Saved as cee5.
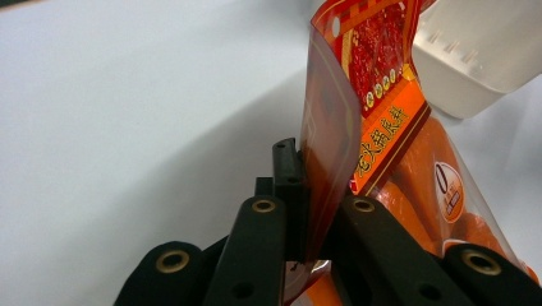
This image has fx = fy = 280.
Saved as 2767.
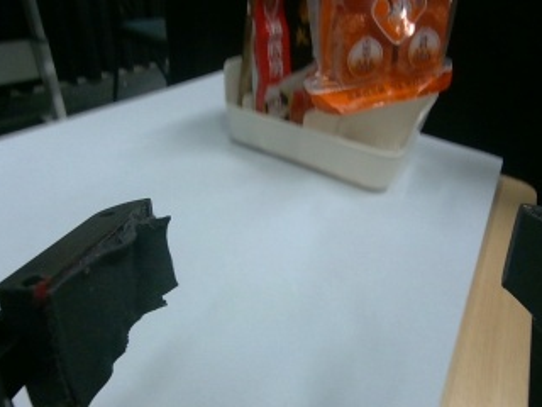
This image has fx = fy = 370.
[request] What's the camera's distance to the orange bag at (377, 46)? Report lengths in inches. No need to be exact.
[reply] 13 in
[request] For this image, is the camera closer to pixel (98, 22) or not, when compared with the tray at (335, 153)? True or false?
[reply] false
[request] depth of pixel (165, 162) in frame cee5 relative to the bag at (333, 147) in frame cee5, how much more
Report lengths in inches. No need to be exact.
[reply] 5 in
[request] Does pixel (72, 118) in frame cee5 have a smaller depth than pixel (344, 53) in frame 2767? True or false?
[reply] true
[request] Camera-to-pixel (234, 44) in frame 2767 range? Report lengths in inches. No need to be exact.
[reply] 56 in
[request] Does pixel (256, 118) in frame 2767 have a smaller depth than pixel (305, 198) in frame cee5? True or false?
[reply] false
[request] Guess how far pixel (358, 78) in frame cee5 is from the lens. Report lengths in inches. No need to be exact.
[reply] 5 in
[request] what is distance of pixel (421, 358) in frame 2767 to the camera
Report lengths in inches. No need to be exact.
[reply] 9 in
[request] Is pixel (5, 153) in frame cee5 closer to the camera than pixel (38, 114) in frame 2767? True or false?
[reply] true
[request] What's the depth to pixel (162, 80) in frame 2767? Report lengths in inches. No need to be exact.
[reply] 94 in
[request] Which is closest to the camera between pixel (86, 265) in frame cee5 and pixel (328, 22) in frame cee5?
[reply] pixel (328, 22) in frame cee5
